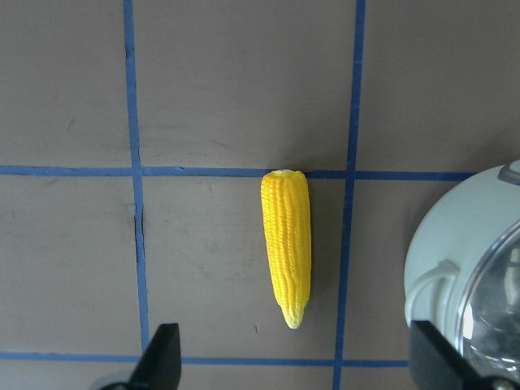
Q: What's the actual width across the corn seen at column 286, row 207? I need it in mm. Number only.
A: 46
